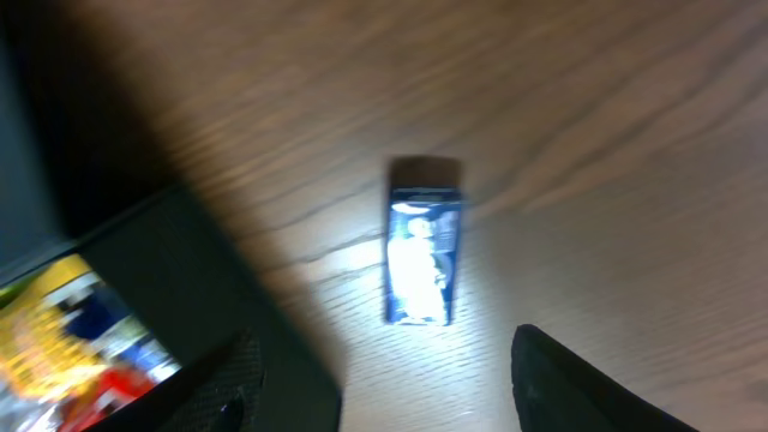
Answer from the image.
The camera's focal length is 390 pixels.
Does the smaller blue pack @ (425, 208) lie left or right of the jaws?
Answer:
Right
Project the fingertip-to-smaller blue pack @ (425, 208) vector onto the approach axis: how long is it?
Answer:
101 mm
